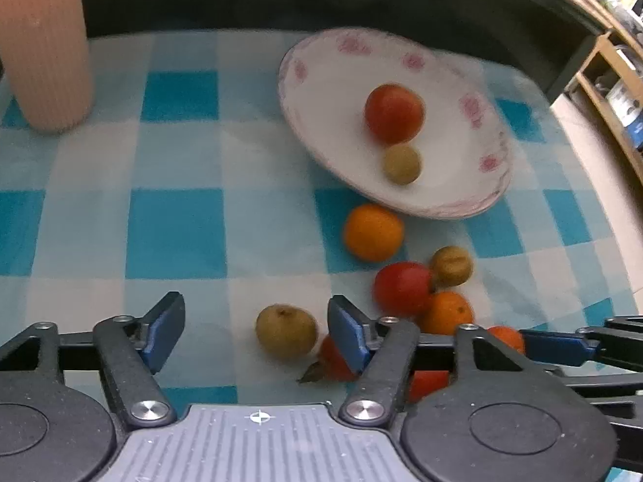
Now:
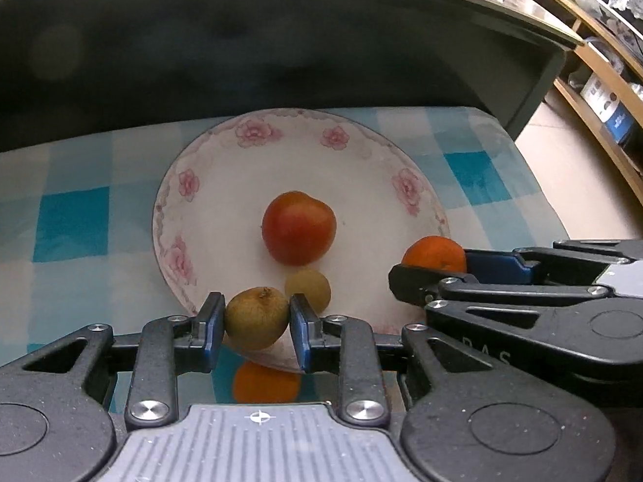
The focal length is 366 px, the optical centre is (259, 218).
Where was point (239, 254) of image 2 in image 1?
[341, 131]
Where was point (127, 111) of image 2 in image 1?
[236, 13]
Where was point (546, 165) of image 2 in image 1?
hidden
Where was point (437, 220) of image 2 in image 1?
[497, 133]
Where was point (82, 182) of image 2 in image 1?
[189, 65]
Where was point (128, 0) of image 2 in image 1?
out of view
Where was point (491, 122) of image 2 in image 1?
[532, 84]
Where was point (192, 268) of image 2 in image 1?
[307, 132]
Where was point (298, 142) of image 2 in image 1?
[383, 60]
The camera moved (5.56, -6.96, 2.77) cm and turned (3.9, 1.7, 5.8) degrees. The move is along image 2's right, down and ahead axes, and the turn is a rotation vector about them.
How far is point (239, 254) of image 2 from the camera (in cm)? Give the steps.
Same point in image 1: (341, 131)
Lens distortion: small
Corrected for the turn = (341, 131) rotated by (-3.9, -1.7, -5.8) degrees = (321, 150)
Disparity in y = 150 − 254 = -104 px
Pixels from centre = 150 − 218 = -68 px
Depth = (focal length × move down − pixels from centre × move ahead) ÷ disparity = (366 × (-6.96) − (-68) × 2.77) ÷ (-104) = (-2547.36 − (-188.36)) ÷ (-104) = -2359 ÷ (-104) = 22.7 cm
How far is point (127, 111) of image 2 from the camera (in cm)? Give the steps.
Same point in image 1: (236, 13)
Lens distortion: too large to triangulate
Depth by eye ≈ 25.6 cm
